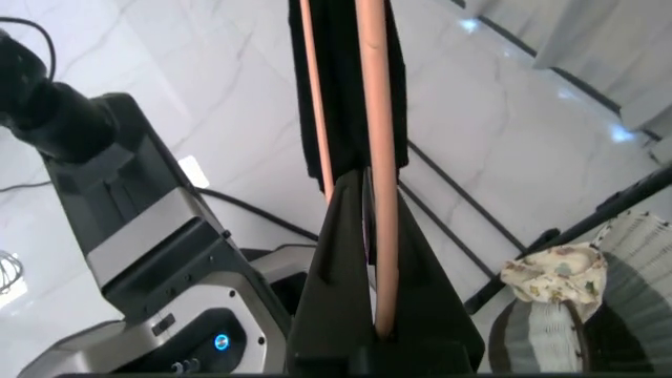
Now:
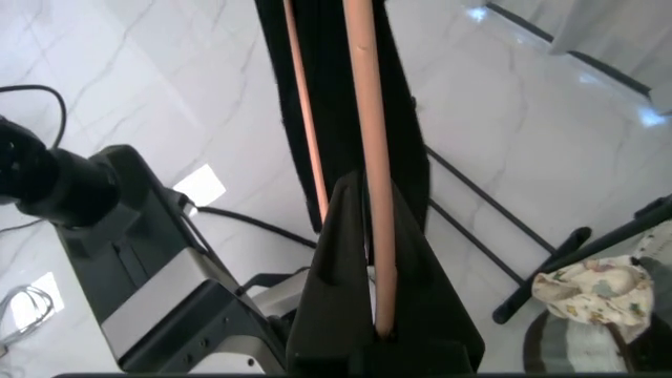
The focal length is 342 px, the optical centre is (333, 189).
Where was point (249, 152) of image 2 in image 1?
[238, 136]
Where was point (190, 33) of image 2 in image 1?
[189, 16]
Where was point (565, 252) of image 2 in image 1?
[534, 249]
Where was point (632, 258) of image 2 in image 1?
[591, 245]
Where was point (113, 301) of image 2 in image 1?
[101, 234]
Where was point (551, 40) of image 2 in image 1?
[535, 55]
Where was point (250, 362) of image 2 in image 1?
[231, 294]
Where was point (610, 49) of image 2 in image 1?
[587, 68]
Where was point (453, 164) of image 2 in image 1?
[436, 162]
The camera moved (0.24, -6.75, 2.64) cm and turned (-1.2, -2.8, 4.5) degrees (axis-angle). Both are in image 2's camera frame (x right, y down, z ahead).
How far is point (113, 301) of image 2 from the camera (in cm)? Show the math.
Same point in image 1: (101, 234)
Lens distortion: small
With the camera's turn undone = (101, 234) rotated by (1.2, 2.8, -4.5) degrees = (129, 242)
Shift in y = 242 - 301 = -59 px
Pixels from centre = 242 - 189 = 53 px
Depth = (focal length * move down - pixels from centre * move ahead) / shift = (342 * (-6.75) - 53 * 2.64) / (-59) = (-2308.5 - 139.92) / (-59) = -2448.42 / (-59) = 41.5 cm
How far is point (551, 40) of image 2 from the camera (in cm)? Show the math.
Same point in image 1: (535, 55)
Lens distortion: small
With the camera's turn undone = (535, 55) rotated by (1.2, 2.8, -4.5) degrees = (548, 26)
Shift in y = 26 - 40 = -14 px
Pixels from centre = 26 - 189 = -163 px
Depth = (focal length * move down - pixels from centre * move ahead) / shift = (342 * (-6.75) - (-163) * 2.64) / (-14) = (-2308.5 - (-430.32)) / (-14) = -1878.18 / (-14) = 134.2 cm
